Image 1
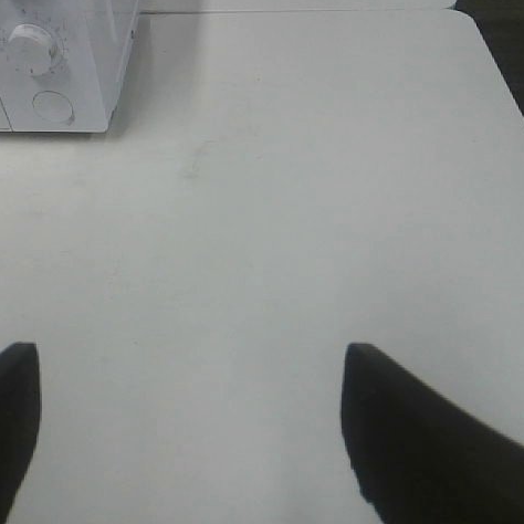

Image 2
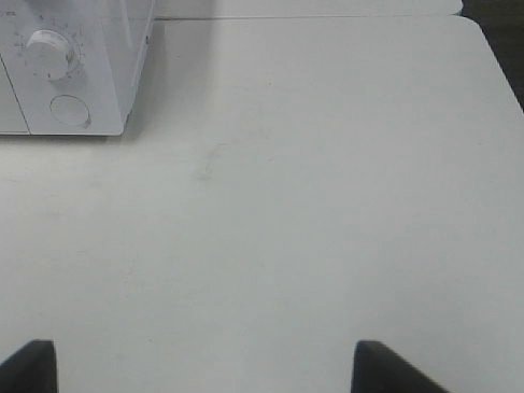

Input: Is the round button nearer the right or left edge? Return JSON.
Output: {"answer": "left"}
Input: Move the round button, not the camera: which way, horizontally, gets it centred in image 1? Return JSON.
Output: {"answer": "right"}
